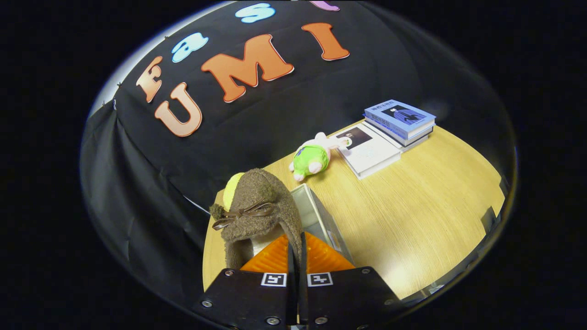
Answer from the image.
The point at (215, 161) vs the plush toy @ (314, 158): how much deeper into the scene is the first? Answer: 32.7 centimetres
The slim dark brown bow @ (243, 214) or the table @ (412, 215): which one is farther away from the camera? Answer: the table
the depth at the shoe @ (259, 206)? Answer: 14.9 centimetres
